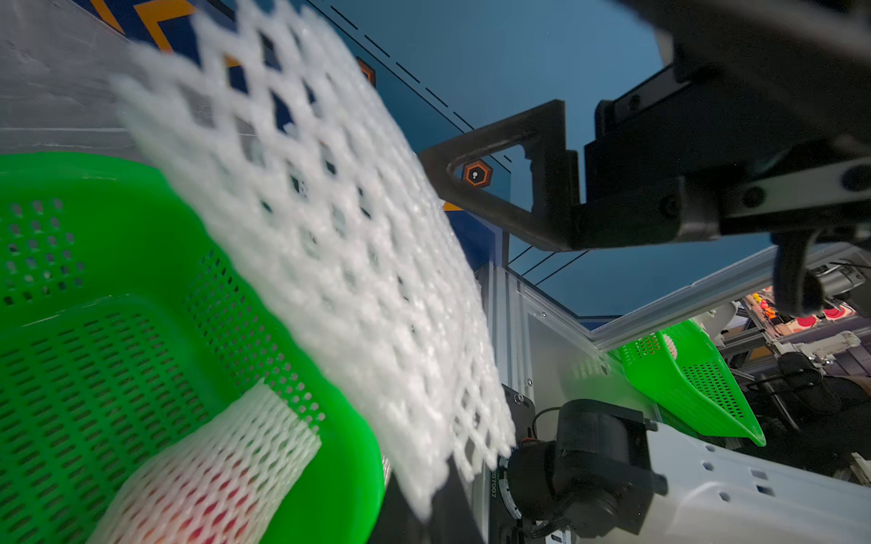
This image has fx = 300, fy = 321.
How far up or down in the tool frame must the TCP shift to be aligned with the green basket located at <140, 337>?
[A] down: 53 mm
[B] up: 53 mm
A
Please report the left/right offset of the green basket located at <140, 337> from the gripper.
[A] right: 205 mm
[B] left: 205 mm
B
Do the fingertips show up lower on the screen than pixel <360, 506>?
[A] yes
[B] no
B
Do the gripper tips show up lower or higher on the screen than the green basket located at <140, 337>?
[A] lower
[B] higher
A
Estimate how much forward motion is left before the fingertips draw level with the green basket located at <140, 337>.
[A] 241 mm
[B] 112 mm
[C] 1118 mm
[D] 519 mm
B
